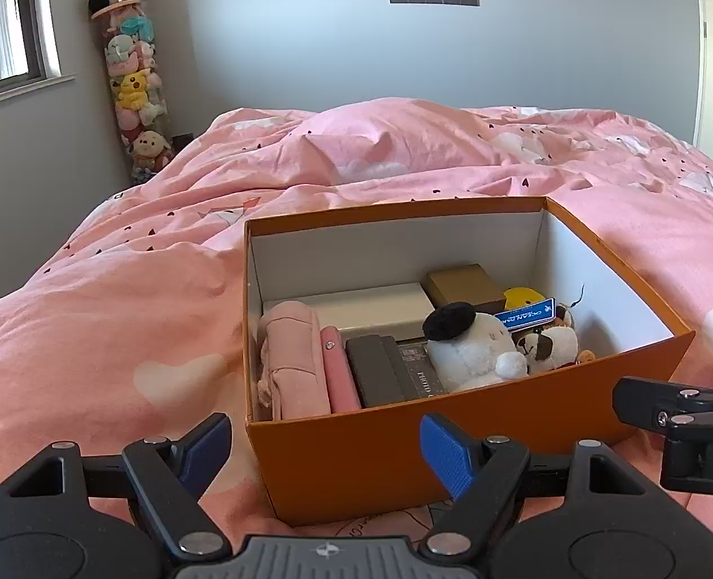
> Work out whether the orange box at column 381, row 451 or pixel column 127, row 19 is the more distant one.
Pixel column 127, row 19.
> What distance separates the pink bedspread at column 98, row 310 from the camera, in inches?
10.1 inches.
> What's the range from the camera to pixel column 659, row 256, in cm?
33.8 centimetres.
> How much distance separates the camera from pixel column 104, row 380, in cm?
20.9 centimetres.
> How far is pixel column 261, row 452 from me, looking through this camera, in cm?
18.1 centimetres.
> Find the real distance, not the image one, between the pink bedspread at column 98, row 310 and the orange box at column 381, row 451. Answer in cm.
21.3 centimetres.
